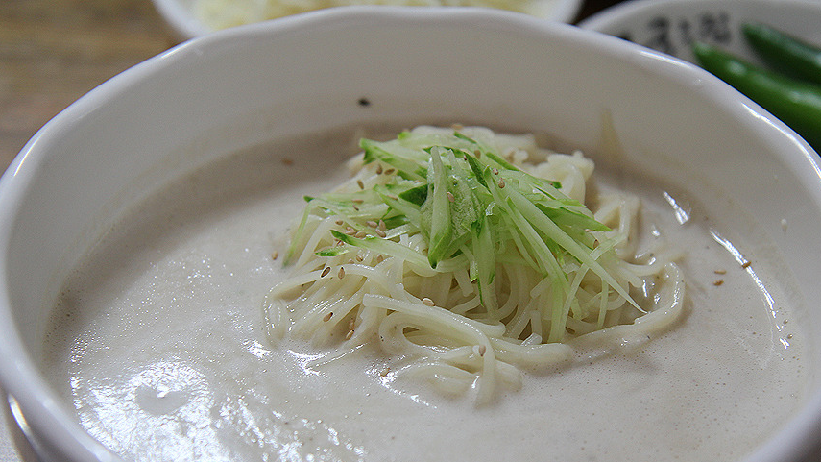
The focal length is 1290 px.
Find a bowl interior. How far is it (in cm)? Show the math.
Pixel: (425, 89)
Edges: (36, 136), (808, 150)
Apparent size = sqrt((808 - 36)^2 + (150 - 136)^2) = 772 px
Physical size ≈ 19.1 cm
Distance = focal length * physical size / apparent size = 1290 * 19.1 / 772 = 31.9 cm
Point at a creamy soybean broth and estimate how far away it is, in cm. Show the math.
Pixel: (380, 432)
Edges: (46, 340), (784, 421)
Apparent size = sqrt((784 - 46)^2 + (421 - 340)^2) = 742 px
Physical size ≈ 15.4 cm
Distance = focal length * physical size / apparent size = 1290 * 15.4 / 742 = 26.8 cm
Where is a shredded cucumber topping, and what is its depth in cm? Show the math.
Pixel: (470, 221)
Edges: (311, 198), (642, 310)
Apparent size = sqrt((642 - 311)^2 + (310 - 198)^2) = 349 px
Physical size ≈ 7.7 cm
Distance = focal length * physical size / apparent size = 1290 * 7.7 / 349 = 28.5 cm
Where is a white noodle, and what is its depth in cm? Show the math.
Pixel: (454, 303)
Edges: (264, 306), (682, 278)
Apparent size = sqrt((682 - 264)^2 + (306 - 278)^2) = 419 px
Physical size ≈ 9.2 cm
Distance = focal length * physical size / apparent size = 1290 * 9.2 / 419 = 28.3 cm
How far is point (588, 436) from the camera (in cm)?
25.9
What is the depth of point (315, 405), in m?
0.27
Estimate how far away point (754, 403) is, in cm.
26.9
